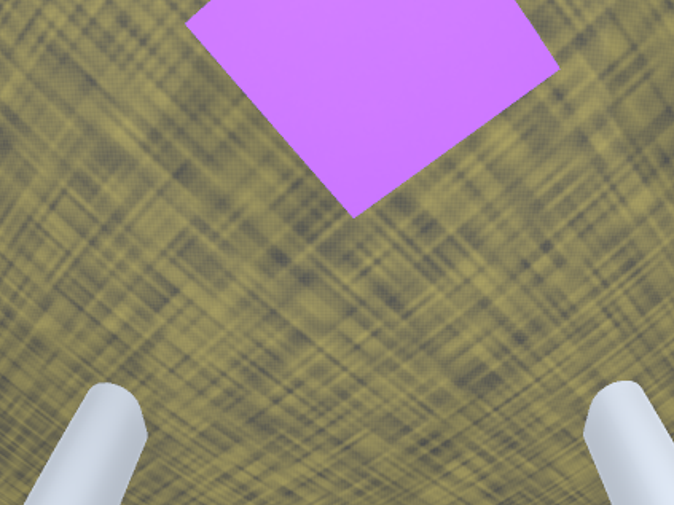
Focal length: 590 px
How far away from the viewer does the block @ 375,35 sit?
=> 80 mm
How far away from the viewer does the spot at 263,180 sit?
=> 134 mm
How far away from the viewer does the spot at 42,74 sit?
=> 122 mm
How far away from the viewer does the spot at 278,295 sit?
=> 148 mm
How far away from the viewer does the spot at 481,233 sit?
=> 139 mm
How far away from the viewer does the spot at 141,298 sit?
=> 150 mm
